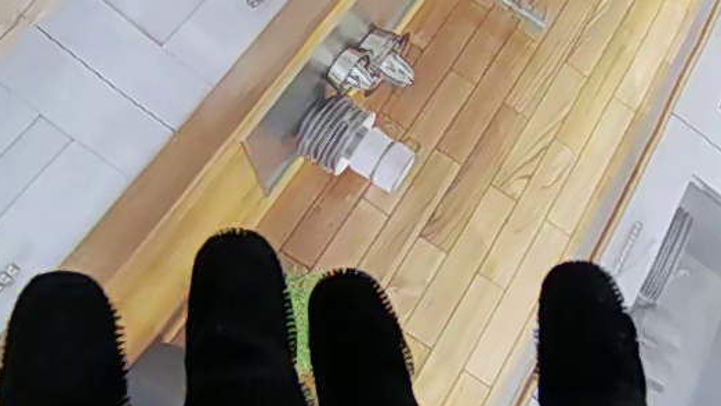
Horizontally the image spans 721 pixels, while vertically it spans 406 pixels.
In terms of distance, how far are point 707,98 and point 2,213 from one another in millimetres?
654

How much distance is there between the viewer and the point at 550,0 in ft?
2.409

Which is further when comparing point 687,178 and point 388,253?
point 687,178

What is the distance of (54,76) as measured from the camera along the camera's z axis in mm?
568

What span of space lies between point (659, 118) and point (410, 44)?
0.861 feet

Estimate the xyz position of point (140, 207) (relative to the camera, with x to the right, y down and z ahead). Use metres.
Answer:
(-0.158, 0.004, 0.560)

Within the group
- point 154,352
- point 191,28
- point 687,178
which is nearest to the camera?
point 154,352

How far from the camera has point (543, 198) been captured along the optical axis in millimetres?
660

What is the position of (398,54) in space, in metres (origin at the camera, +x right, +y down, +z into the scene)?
(0.035, -0.131, 0.668)

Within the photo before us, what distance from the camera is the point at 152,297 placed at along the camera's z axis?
542mm

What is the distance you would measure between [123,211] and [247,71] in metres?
0.155

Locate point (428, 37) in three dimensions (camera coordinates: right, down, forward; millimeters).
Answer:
(63, -149, 681)

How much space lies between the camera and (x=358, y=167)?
2.031 feet

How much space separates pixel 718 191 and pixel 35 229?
61.0 cm

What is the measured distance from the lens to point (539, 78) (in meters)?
0.701

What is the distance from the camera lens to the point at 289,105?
631 millimetres

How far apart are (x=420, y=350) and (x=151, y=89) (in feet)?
0.949

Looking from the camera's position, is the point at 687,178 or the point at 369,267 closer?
the point at 369,267

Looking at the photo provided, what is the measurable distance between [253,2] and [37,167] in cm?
22.3

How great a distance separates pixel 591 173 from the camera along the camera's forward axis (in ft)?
2.243

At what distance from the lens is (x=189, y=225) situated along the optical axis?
56.7cm

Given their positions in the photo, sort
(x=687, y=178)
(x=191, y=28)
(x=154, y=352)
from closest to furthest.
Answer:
(x=154, y=352) < (x=191, y=28) < (x=687, y=178)
